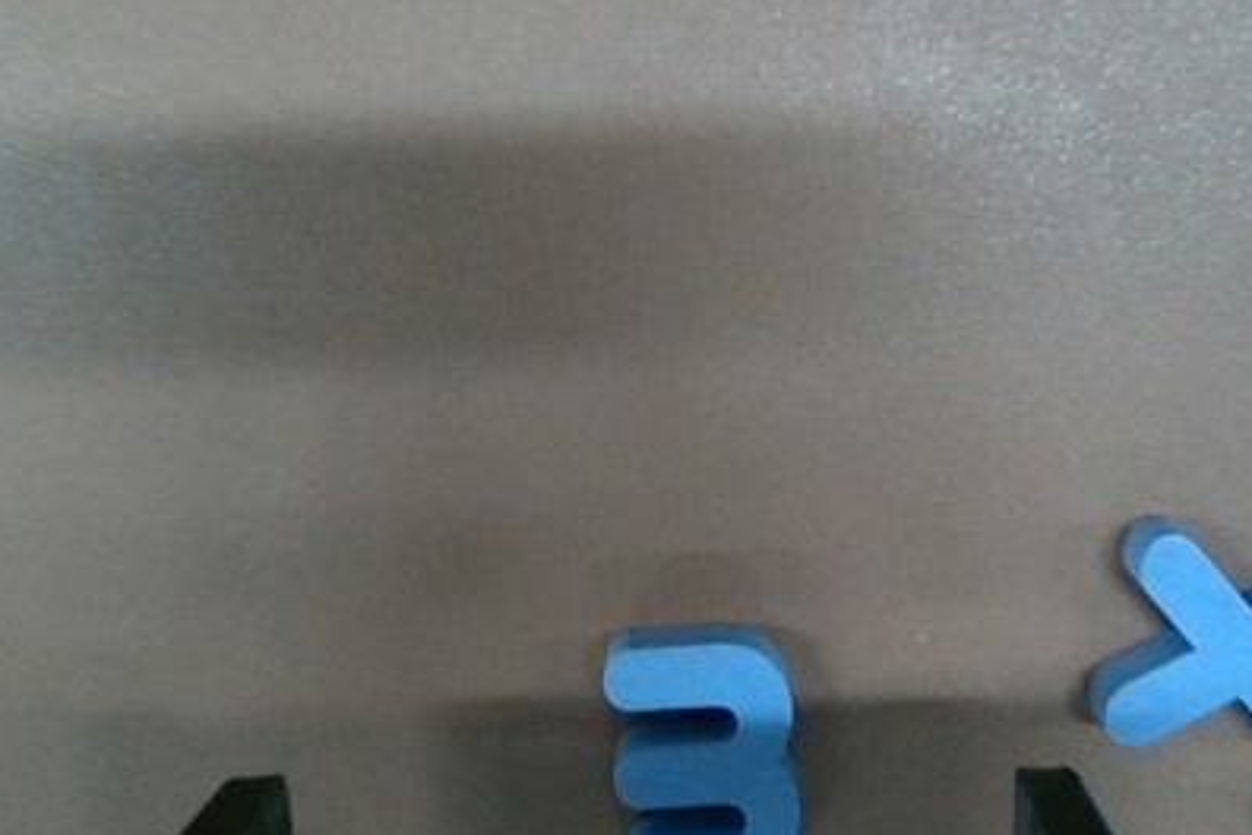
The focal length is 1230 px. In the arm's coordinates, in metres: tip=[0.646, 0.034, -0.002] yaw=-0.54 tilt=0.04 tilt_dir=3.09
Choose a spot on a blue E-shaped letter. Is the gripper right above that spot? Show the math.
Blue E-shaped letter: pixel (706, 763)
Where the gripper would land: (656, 792)
Gap right in the picture ≈ 0.007 m
Gap up in the picture ≈ 0.006 m
Picture right, in the arm's axes = (cos(yaw), sin(yaw)) = (cos(-0.54), sin(-0.54)) = (0.858, -0.514)
Picture up, in the arm's axes = (-sin(yaw), cos(yaw)) = (0.514, 0.858)
Move = gap right · picture right + gap up · picture up = 0.007 · (0.858, -0.514) + 0.006 · (0.514, 0.858) = (0.009, 0.002) m
New position = tip + move = (0.646, 0.034) + (0.009, 0.002) = (0.655, 0.036) m
Distance to move = √(0.009² + 0.002²) = 0.009 m
Lined up (within 0.02 m)? 0.009 < 0.02, so yes
